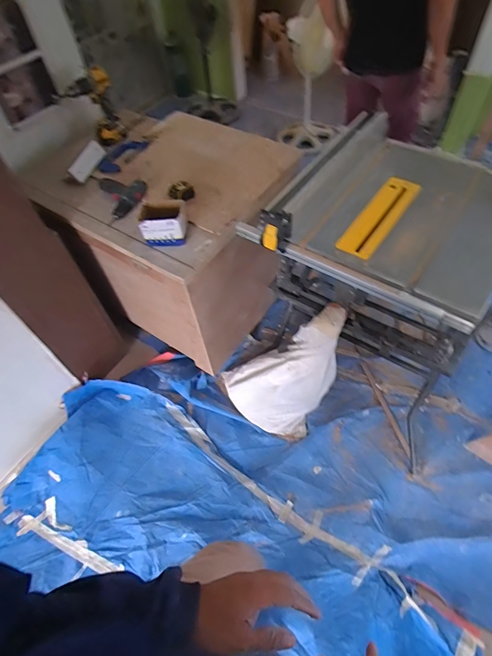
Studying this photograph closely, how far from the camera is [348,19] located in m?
1.762

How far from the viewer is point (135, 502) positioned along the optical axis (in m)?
1.508

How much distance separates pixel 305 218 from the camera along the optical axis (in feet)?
3.395

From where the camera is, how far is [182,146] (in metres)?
1.519

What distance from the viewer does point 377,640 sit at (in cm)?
119.7

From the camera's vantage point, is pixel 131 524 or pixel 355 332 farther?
pixel 131 524

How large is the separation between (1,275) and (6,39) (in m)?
0.842

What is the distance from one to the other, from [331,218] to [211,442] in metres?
1.053

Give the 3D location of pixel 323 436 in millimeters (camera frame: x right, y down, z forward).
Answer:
(325, 453, 1573)

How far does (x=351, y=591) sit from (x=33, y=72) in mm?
2235

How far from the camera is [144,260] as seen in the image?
124.2cm

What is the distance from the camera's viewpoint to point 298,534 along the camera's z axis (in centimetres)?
138.2

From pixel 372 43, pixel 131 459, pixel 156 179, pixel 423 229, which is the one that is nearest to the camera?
pixel 423 229

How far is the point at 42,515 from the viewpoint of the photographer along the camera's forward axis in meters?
1.528

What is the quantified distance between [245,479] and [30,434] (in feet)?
3.191

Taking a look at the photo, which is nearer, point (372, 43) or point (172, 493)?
point (172, 493)

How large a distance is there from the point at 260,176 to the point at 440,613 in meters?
1.561

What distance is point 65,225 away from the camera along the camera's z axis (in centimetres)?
142.7

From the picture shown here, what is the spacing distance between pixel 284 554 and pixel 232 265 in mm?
1037

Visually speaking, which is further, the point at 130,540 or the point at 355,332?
the point at 130,540

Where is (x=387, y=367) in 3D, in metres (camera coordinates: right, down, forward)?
(0.670, 0.189, 1.786)

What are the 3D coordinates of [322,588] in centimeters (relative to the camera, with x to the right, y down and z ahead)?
(25.8, 87.5, 126.8)

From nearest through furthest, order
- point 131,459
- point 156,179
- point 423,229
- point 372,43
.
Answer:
point 423,229
point 156,179
point 131,459
point 372,43
